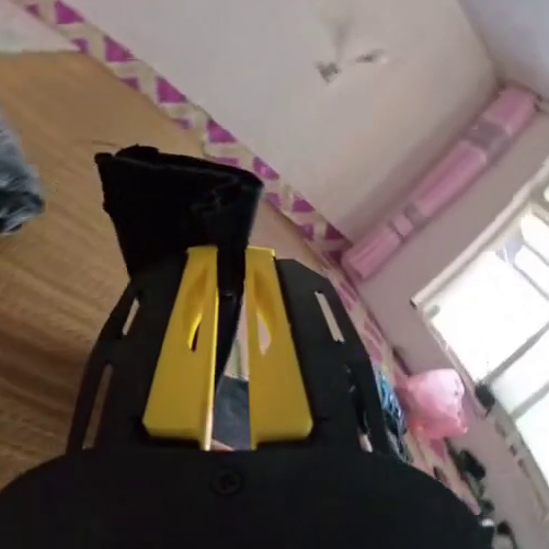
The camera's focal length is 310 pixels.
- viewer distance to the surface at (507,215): 6.5 ft
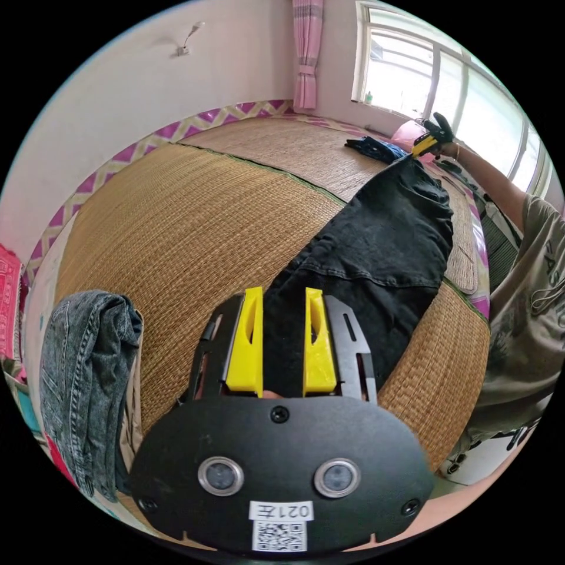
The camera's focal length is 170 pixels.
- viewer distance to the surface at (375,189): 1.4 ft
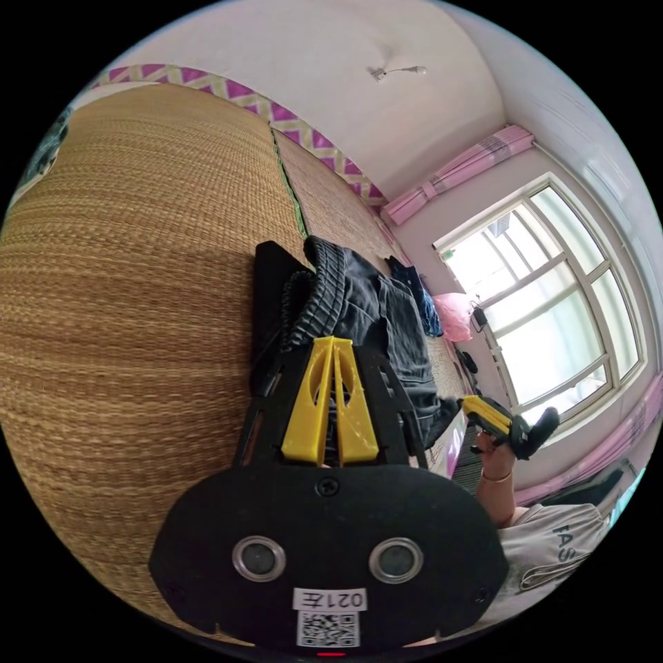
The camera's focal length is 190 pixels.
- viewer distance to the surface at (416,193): 5.2 ft
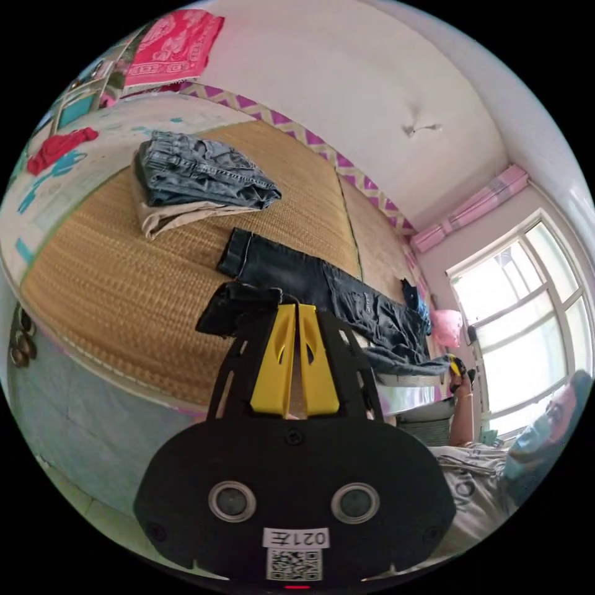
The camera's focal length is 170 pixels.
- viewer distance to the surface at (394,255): 4.6 ft
